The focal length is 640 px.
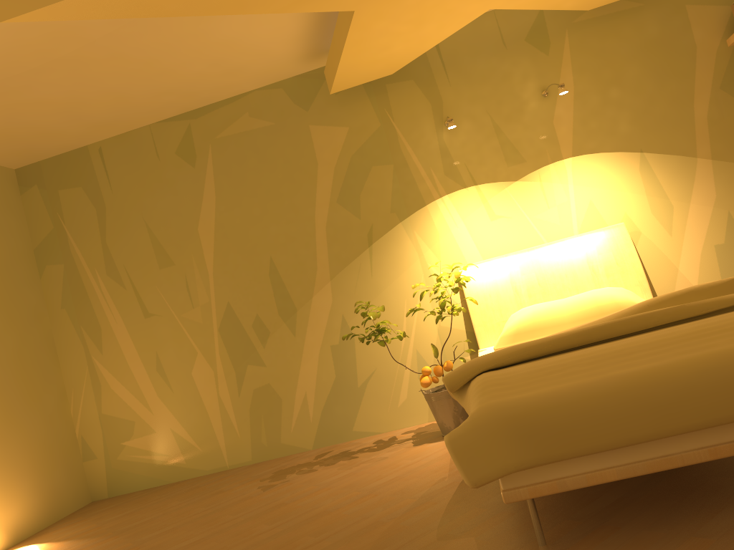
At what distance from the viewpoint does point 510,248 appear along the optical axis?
394cm

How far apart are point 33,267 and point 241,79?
198 centimetres

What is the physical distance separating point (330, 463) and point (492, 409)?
2081 mm

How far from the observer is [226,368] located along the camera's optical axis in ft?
13.9

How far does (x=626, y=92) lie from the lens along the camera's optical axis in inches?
152

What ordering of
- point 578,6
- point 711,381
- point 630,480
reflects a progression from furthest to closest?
point 578,6
point 630,480
point 711,381

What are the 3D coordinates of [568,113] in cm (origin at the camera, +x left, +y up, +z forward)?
(-124, 99, 391)

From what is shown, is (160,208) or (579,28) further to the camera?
(160,208)

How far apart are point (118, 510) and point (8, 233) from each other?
1.99 m

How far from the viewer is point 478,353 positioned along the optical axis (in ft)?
11.7

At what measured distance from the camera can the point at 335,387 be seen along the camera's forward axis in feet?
13.5

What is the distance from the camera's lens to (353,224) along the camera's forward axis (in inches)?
162

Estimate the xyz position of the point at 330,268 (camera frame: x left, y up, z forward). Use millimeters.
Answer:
(235, 40, 4130)

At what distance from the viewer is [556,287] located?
147 inches

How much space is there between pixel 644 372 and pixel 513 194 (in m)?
2.44

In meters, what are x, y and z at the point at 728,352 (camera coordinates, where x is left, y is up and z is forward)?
(-0.91, -0.20, 1.60)

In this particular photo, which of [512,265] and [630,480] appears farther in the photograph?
[512,265]

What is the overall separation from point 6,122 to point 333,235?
2.06m

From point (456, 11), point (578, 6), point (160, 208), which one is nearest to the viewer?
point (456, 11)

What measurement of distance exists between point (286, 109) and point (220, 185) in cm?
67

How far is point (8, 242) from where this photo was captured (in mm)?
4255

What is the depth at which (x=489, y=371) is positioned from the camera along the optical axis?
240 cm

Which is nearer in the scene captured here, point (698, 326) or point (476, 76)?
point (698, 326)
